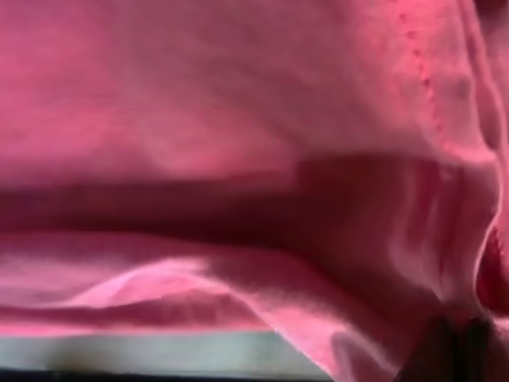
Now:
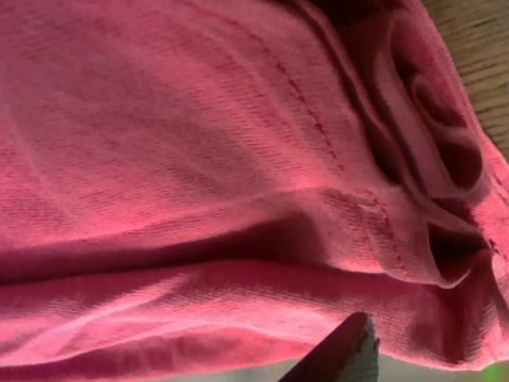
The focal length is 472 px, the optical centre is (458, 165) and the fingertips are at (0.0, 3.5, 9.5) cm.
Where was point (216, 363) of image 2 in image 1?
[255, 323]
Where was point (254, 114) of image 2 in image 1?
[361, 68]
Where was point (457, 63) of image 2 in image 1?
out of view
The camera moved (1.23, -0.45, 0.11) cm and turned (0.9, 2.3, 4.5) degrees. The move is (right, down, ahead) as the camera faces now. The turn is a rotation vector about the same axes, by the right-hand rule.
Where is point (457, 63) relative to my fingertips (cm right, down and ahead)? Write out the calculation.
Same point in image 1: out of view, so can't triangulate
Depth ≈ 8.4 cm
Right of the camera = (x − centre x) × depth ÷ focal length = (457 − 458) × 8.4 ÷ 472 = 0.0 cm
Down from the camera = (y − centre y) × depth ÷ focal length = (63 − 165) × 8.4 ÷ 472 = -1.8 cm
Offset = (right, down, depth) − fingertips = (0.0, -1.8, 8.4) − (0.0, 3.5, 9.5) = (0.0, -5.3, -1.1) cm
Between the fingers? no
